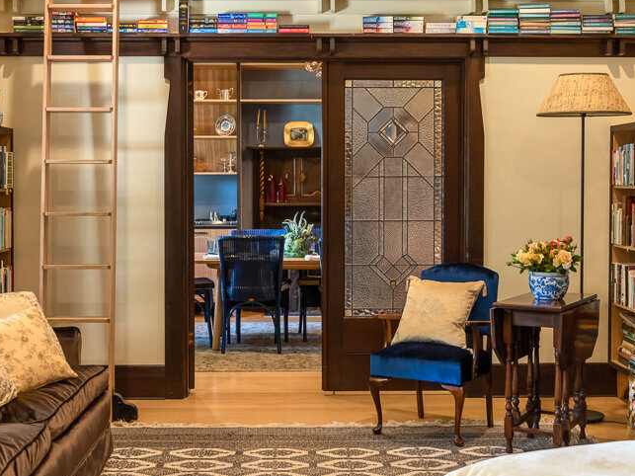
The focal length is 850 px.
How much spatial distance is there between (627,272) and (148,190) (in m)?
3.10

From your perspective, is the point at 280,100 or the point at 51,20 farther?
the point at 280,100

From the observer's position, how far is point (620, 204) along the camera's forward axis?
5.52 metres

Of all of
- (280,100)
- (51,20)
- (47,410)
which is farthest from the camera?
(280,100)

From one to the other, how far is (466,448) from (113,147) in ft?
8.55

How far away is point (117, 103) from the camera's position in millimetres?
5183

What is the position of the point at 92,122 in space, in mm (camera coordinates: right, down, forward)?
(-1470, -751, 5472)

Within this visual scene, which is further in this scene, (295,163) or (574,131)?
(295,163)

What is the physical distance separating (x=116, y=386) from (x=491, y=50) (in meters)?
3.30

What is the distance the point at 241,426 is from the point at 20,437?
2.06 metres

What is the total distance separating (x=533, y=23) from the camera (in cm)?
551

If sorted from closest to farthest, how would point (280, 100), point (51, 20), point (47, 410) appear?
point (47, 410), point (51, 20), point (280, 100)

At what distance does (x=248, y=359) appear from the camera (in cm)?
683

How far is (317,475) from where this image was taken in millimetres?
4011

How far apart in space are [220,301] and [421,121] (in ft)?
8.06

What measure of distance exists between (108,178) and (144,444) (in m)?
1.85

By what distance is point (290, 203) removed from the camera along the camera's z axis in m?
9.39

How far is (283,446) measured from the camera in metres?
4.47

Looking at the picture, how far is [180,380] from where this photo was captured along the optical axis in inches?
217

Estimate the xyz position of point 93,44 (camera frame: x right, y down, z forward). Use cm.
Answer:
(-146, -126, 544)

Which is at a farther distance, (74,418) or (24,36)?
(24,36)

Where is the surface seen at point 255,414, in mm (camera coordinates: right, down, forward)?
(-378, 1069, 5153)

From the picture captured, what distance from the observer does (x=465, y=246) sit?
5644 mm
